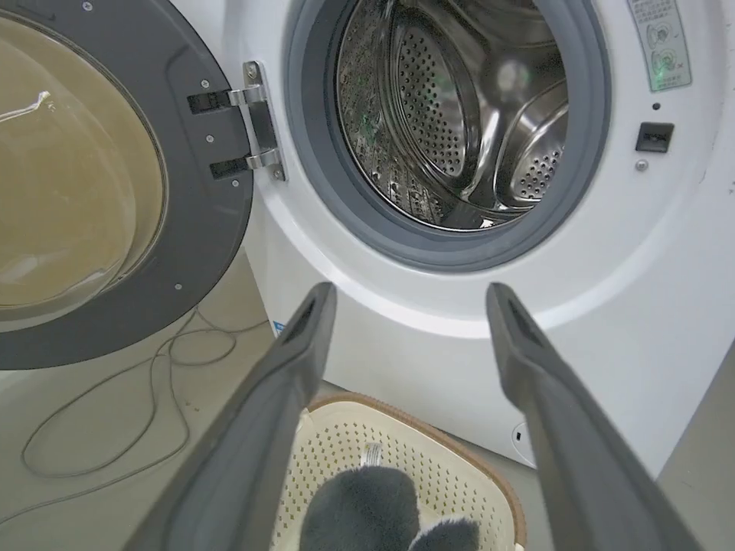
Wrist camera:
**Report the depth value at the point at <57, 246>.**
41.5 centimeters

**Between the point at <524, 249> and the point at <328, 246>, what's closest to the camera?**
the point at <524, 249>

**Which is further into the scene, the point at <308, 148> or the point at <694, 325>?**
the point at <308, 148>

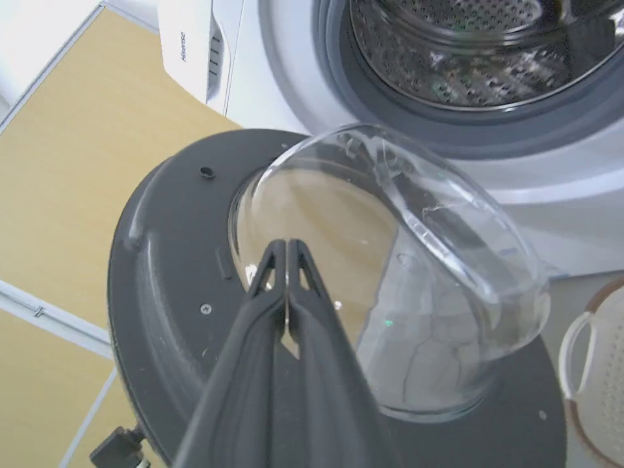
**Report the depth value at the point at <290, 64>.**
41.1 centimeters

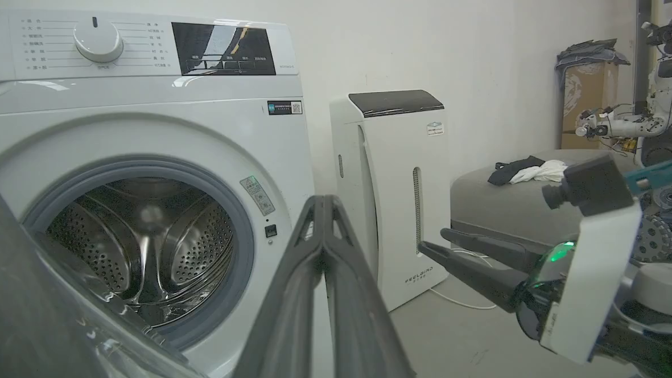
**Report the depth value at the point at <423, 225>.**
97.5 centimeters

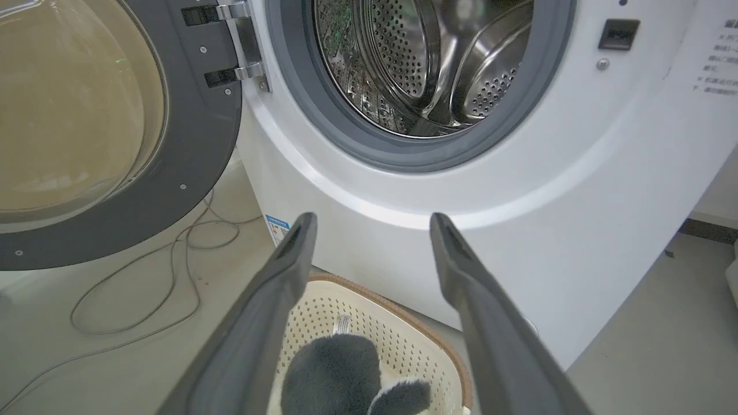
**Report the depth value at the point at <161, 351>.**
53.5 centimeters

